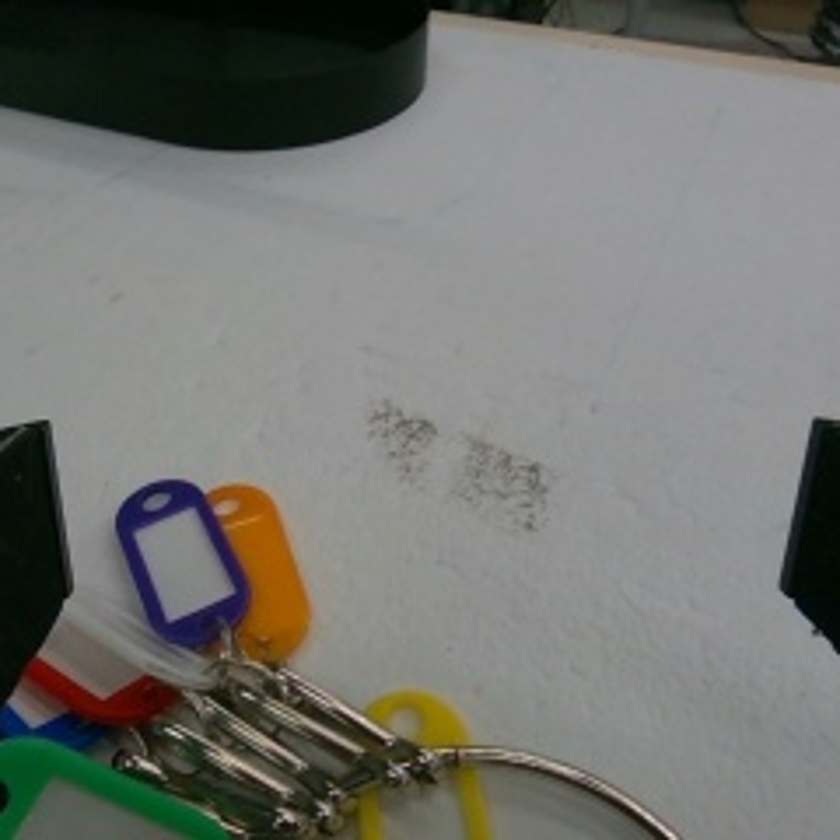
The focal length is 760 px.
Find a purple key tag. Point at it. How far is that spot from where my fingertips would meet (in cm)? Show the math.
Where the fingertips would meet: at (402, 463), depth: about 11.2 cm
Purple key tag: at (176, 547), depth: about 16.9 cm
Forward = object depth - fingertip depth = 16.9 - 11.2 = 5.7 cm
Right of the fingertips: about -4.6 cm
Down from the fingertips: about 2.2 cm
Straight-line distance = sqrt(forward^2 + right^2 + down^2) = sqrt(5.7^2 + (-4.6)^2 + 2.2^2) = 7.6 cm
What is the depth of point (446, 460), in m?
0.190
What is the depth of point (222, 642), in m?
0.150
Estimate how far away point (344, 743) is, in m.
0.138
